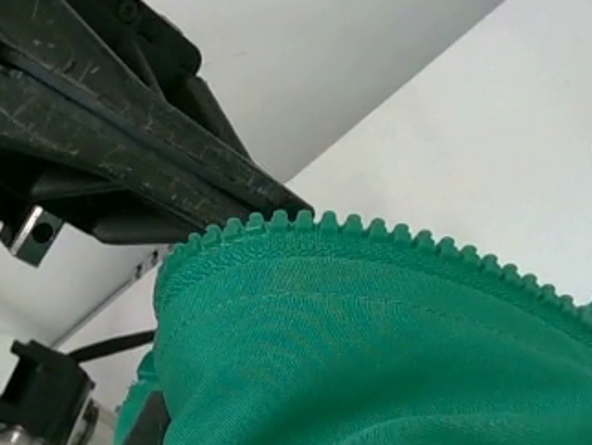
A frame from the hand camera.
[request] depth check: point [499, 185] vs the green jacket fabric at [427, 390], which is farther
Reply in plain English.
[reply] Point [499, 185] is the farther one.
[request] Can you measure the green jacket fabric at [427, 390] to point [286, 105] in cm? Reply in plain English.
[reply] Approximately 74.6 cm.
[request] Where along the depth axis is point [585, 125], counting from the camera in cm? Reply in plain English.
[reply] The depth is 52.7 cm.
